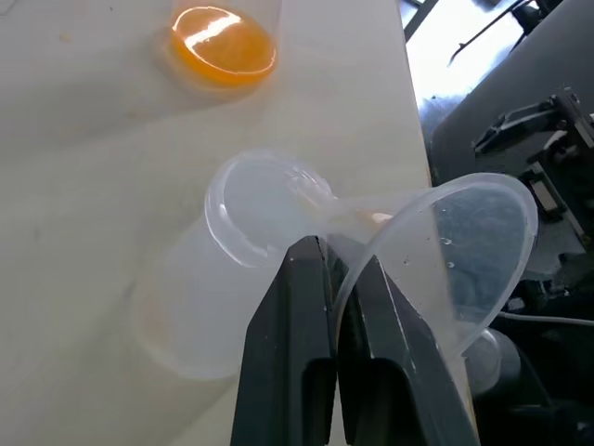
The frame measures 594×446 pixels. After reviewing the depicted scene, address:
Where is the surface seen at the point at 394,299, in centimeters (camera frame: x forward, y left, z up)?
(6.8, -1.8, -1.4)

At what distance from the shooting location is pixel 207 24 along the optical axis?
1.078ft

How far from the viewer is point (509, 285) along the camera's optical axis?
110 mm

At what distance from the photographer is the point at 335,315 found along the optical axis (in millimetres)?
69

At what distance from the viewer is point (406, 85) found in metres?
0.435

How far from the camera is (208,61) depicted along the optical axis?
1.021 ft

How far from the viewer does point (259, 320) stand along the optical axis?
66 mm

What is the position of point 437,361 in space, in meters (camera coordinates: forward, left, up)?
(0.061, -0.024, -0.023)

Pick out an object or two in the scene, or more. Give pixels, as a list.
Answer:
- funnel (454, 260)

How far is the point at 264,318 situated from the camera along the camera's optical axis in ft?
0.216

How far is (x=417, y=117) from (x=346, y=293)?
1.298 ft

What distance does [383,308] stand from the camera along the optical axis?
65 mm
